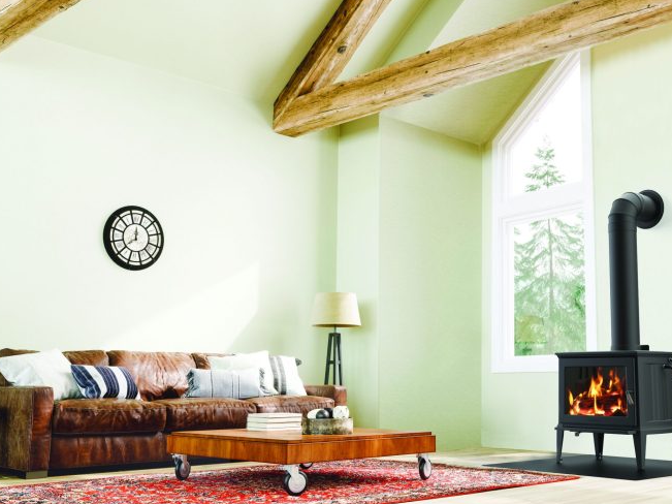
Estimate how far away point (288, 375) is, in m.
6.36
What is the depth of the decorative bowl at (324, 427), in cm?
435.2
